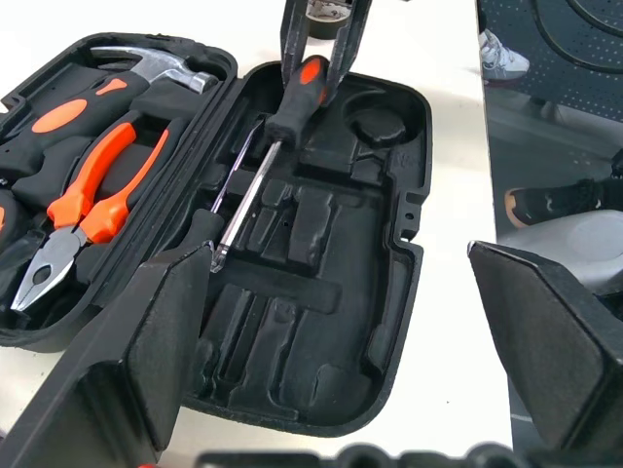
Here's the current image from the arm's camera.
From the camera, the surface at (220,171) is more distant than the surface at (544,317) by 164 millimetres.
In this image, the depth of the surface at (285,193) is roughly 227 millimetres.
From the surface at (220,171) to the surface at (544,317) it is 201 millimetres.
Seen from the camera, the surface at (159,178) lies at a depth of 222 millimetres.
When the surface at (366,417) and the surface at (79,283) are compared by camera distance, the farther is the surface at (79,283).
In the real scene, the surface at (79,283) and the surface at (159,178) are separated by 71 millimetres, point to point.
